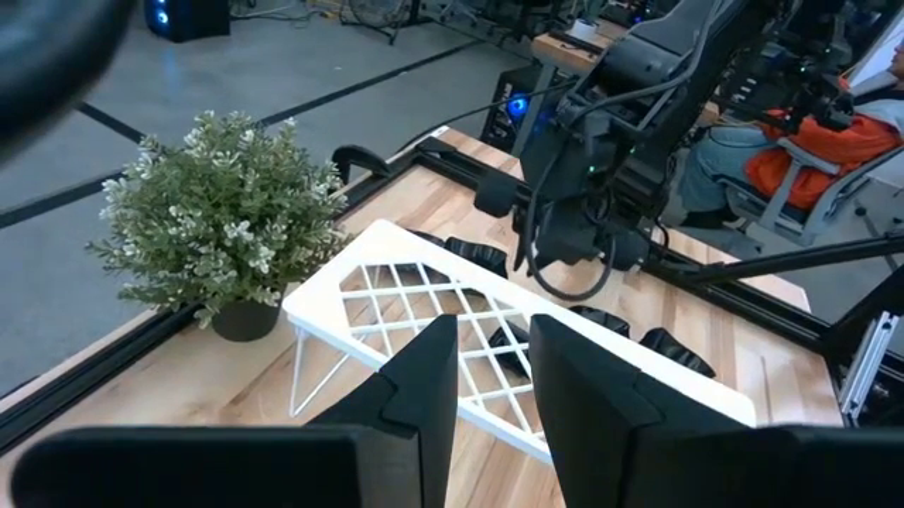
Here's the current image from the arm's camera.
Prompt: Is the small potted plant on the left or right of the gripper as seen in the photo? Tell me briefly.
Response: I'd say left.

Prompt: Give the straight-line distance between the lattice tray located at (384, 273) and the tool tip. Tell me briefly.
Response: That's about 305 mm.

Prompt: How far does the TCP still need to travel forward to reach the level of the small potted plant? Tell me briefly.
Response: I'd say 237 mm.

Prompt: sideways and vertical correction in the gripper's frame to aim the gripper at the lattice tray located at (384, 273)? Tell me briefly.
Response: The gripper should go 73 mm left and 95 mm down.

